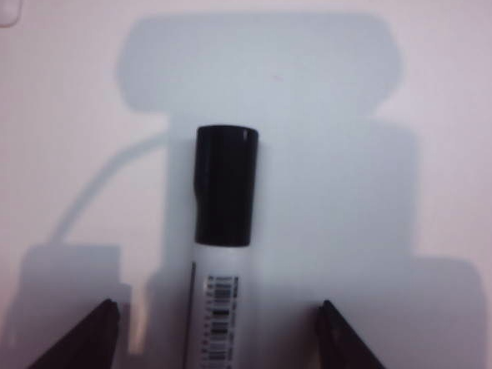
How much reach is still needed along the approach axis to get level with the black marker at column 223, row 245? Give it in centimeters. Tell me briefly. 1.0 centimeters.
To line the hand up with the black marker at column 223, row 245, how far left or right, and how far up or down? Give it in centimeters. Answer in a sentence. Move 0.1 centimeters right and 1.5 centimeters up to align with the black marker at column 223, row 245.
